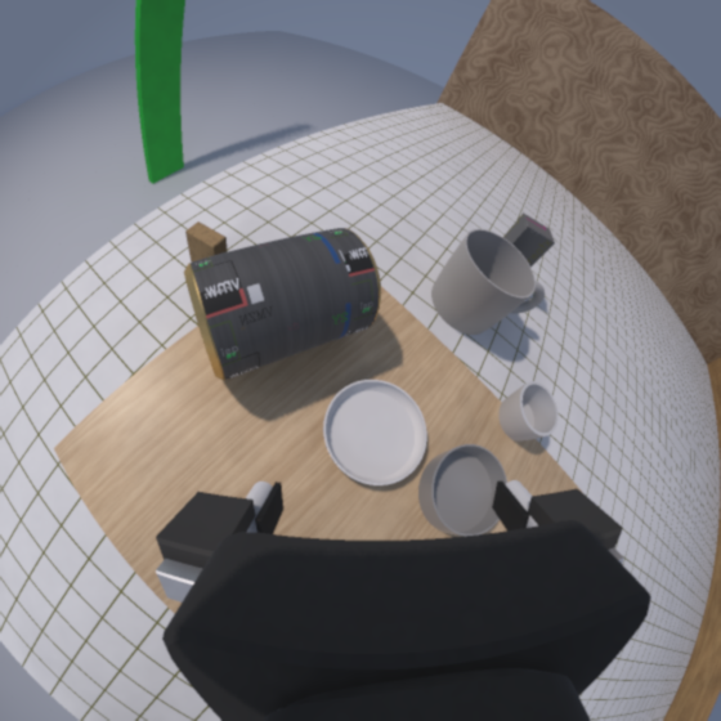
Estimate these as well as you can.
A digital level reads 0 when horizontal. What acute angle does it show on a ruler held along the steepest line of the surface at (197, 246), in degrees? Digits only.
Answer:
89
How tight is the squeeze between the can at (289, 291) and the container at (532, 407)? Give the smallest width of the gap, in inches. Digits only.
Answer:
5
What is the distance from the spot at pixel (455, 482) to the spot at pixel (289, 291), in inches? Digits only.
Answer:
7
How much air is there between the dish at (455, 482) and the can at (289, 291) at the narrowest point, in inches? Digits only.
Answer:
4
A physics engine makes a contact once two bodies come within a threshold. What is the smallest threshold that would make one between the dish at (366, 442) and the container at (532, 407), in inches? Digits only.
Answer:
3
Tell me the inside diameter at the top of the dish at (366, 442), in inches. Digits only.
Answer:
3
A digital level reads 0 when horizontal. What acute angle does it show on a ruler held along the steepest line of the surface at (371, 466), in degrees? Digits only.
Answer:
0
